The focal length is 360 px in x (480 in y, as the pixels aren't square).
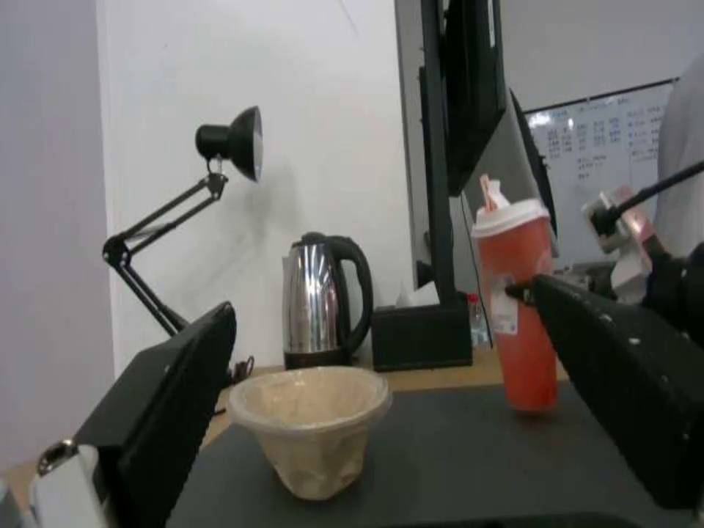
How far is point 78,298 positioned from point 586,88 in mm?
3118

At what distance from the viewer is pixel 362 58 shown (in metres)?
0.896

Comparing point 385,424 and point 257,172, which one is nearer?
point 385,424

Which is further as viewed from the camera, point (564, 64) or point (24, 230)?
point (564, 64)

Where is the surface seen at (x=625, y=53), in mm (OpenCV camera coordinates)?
(1974, -1167, 2534)

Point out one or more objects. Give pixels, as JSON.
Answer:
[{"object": "bowl", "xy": [312, 422]}]

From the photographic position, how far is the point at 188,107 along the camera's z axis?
996 mm

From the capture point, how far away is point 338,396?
0.408 metres

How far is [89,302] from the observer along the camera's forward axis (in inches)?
38.11

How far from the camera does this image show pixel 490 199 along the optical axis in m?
0.445

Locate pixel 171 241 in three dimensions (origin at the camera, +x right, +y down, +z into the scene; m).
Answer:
(-0.509, -0.058, 1.004)

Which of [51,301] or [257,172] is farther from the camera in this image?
[51,301]

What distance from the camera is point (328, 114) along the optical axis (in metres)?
0.915

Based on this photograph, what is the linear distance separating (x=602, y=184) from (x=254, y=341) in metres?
2.626

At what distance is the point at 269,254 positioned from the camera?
0.949 metres

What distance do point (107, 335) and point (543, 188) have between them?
1860 mm

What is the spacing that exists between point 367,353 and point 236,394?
540mm

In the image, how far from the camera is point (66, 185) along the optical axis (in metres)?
0.921
